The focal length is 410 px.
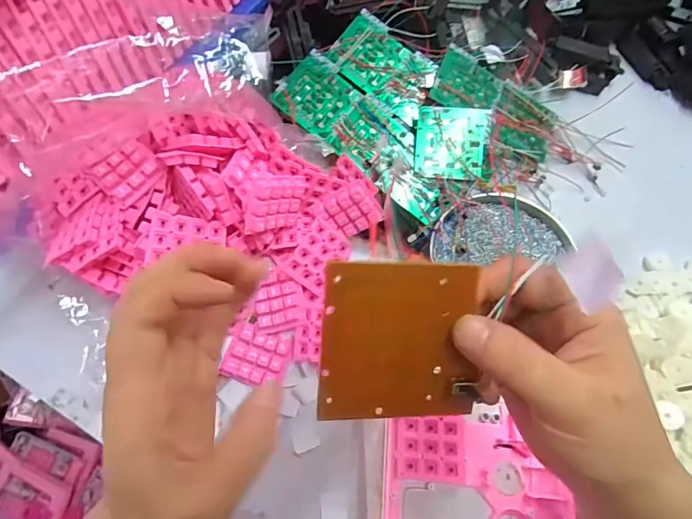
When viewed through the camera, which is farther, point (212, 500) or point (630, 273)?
point (630, 273)

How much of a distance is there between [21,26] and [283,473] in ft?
1.429

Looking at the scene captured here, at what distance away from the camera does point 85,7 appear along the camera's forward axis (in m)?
0.382

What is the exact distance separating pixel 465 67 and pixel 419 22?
0.083 metres

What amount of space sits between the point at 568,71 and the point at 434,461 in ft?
1.435

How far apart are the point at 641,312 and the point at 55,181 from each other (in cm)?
54.0

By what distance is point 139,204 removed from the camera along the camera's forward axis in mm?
349

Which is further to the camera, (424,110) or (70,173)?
(424,110)

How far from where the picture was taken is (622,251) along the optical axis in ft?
1.361

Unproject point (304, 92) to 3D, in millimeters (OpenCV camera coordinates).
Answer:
(-43, -171, 421)

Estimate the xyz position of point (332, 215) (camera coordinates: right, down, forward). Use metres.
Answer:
(-0.012, -0.042, 0.389)

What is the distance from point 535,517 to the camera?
0.977 ft

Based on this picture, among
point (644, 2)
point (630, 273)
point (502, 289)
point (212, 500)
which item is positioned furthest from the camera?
point (644, 2)

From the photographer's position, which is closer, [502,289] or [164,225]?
[502,289]

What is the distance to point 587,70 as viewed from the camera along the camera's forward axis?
47.6cm

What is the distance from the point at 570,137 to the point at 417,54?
7.57 inches

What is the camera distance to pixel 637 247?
41.5cm

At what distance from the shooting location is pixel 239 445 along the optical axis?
17.0 cm

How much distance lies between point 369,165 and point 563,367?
0.292m

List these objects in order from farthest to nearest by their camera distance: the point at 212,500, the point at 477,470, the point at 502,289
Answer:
the point at 477,470 > the point at 502,289 > the point at 212,500

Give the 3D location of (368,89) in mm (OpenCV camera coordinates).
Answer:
(23, -177, 429)

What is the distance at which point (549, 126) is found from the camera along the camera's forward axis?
450mm

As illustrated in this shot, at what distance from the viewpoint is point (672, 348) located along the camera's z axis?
1.194 feet
